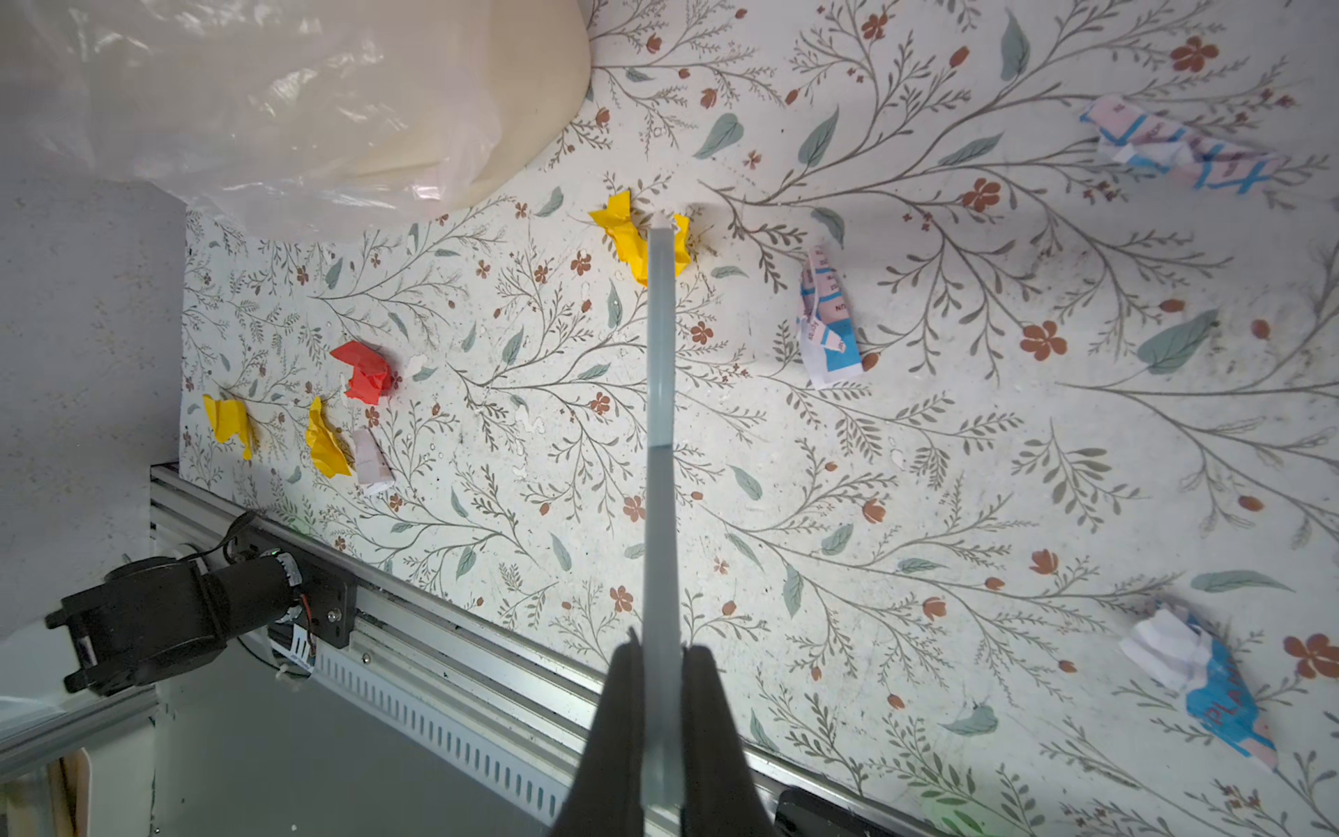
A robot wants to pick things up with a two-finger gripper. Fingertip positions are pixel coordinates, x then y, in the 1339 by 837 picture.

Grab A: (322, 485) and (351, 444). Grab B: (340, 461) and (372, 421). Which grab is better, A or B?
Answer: A

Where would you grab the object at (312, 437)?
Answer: [[318, 478], [349, 437]]

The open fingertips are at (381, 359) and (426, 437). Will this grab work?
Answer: No

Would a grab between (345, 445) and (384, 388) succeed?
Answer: No

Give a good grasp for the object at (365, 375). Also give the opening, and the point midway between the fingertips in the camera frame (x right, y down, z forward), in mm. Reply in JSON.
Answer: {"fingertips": [[354, 333], [395, 409]], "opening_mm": 83, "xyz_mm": [-264, -32, 424]}

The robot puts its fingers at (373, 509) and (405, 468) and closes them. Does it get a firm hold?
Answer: No

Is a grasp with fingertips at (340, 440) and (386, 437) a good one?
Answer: No

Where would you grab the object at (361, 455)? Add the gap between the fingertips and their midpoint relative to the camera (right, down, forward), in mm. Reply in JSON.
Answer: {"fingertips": [[351, 456], [398, 451]], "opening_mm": 66, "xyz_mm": [-268, 40, 430]}

